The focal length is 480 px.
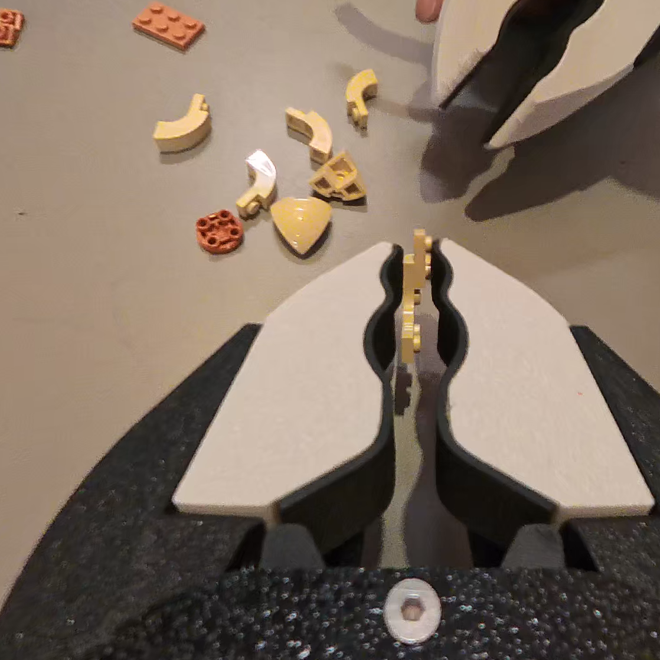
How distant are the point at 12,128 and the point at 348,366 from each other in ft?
0.59

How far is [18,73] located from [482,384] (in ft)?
0.72

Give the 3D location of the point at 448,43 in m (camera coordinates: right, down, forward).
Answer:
(0.038, -0.091, 0.138)

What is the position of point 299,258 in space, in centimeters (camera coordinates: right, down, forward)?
(-0.9, -2.7, 17.9)

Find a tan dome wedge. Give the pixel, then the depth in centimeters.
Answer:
(300, 220), 17.5 centimeters

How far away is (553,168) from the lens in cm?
19.3

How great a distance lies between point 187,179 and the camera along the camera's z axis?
0.19 metres

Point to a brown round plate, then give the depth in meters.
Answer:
(218,231), 0.180 meters

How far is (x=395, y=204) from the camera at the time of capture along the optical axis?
0.19m

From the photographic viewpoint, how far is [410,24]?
21.9 cm

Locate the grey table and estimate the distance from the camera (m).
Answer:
[36,333], 0.170 m

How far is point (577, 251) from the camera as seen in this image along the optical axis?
0.18m

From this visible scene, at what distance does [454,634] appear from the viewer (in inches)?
1.92

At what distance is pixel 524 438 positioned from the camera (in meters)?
0.07

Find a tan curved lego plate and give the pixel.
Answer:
(412, 309)

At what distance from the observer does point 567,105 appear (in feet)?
0.47

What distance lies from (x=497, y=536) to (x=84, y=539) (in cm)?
5.5

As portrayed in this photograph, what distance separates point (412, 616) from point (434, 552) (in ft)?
0.33
